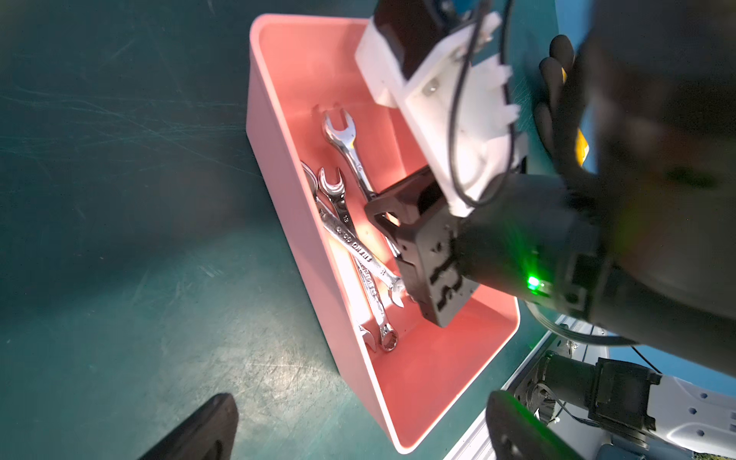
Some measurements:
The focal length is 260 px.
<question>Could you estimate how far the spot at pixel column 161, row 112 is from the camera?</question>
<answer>0.154 meters</answer>
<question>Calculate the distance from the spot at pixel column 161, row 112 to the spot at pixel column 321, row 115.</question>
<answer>0.104 meters</answer>
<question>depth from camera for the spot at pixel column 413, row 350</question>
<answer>0.241 meters</answer>
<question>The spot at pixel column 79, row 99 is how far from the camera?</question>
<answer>0.136 meters</answer>
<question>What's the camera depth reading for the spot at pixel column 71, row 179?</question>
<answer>0.135 meters</answer>
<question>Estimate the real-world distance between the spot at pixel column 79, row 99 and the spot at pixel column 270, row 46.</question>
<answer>0.108 meters</answer>
